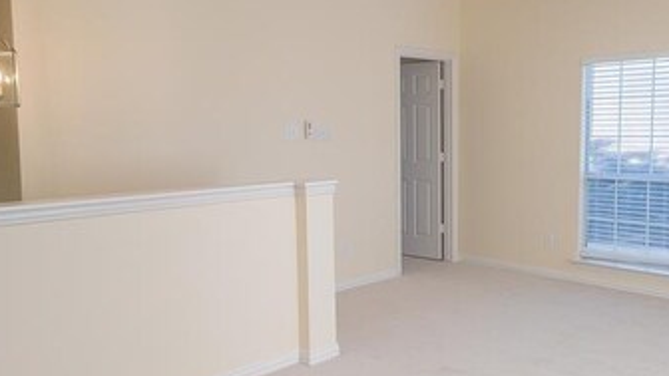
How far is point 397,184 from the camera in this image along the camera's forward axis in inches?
221

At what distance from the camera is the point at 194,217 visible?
318 cm

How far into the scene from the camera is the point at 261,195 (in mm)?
3417

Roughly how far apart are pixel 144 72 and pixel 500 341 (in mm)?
2787

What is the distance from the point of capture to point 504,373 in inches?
129

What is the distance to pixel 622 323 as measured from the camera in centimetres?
402

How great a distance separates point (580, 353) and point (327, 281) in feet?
5.05

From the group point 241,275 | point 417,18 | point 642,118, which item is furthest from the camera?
point 417,18

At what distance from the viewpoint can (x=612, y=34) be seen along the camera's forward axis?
4.79m

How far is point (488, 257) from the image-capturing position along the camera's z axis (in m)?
5.93

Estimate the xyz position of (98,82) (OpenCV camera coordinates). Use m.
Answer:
(-1.37, -0.63, 3.92)

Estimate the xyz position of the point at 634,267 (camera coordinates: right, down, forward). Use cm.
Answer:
(245, 65, 482)

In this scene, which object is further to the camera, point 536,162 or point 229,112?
point 536,162

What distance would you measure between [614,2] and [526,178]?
1.68 meters

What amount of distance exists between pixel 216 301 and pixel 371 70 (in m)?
2.75

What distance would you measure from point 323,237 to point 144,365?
1.11 meters

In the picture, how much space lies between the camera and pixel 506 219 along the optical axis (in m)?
5.74

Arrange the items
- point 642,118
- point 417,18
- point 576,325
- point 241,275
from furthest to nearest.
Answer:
1. point 417,18
2. point 642,118
3. point 576,325
4. point 241,275

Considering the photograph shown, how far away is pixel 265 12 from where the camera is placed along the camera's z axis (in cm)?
463

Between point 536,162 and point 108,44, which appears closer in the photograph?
point 108,44

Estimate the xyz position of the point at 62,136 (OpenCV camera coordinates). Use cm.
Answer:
(-152, -30, 380)

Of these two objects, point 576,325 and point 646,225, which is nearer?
point 576,325

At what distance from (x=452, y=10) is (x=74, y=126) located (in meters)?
3.61
